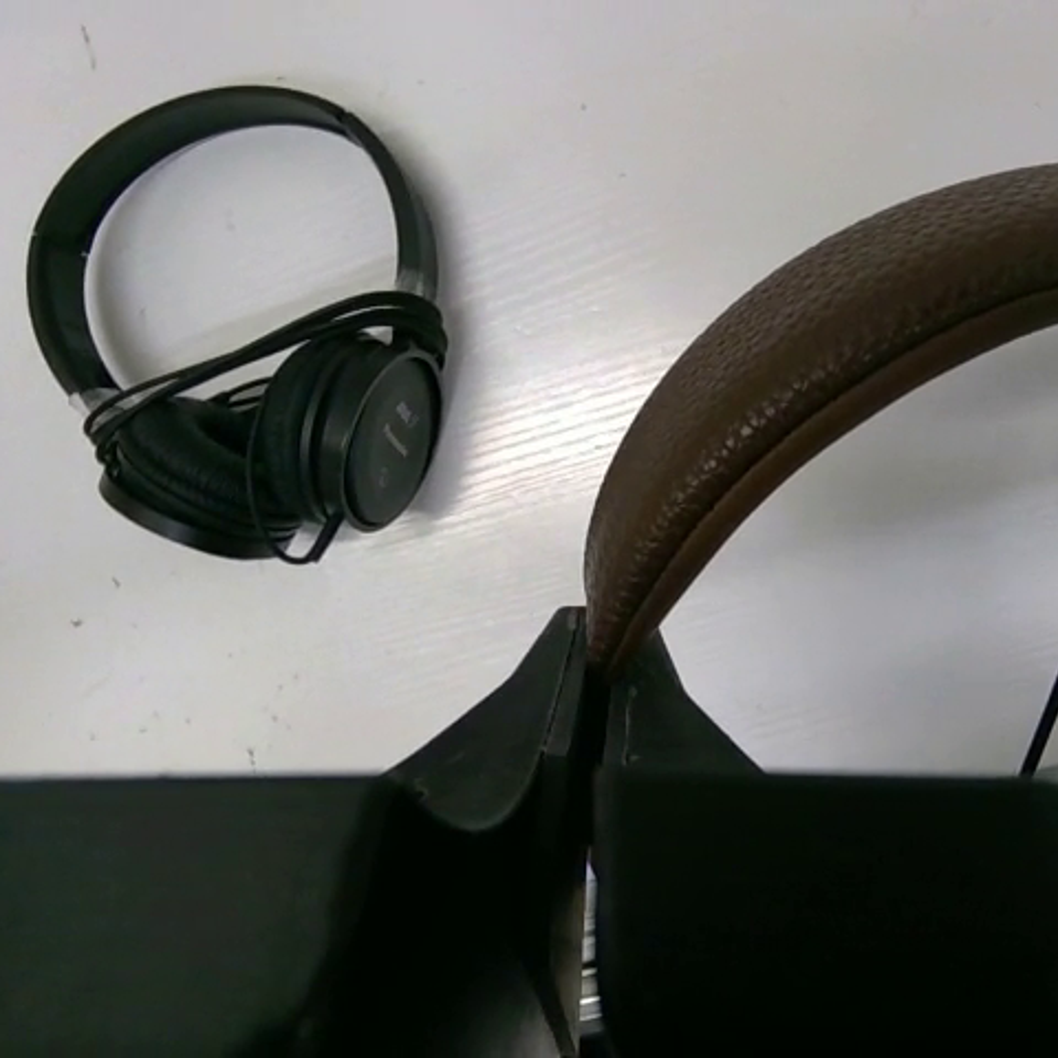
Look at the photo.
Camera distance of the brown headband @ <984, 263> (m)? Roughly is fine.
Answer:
Approximately 0.09 meters
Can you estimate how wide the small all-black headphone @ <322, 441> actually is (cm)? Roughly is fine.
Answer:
Approximately 14 centimeters
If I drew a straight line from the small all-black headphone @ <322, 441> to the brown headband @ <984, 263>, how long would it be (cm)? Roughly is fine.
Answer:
Approximately 22 centimeters
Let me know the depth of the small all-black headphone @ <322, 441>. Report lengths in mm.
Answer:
Approximately 272 millimeters
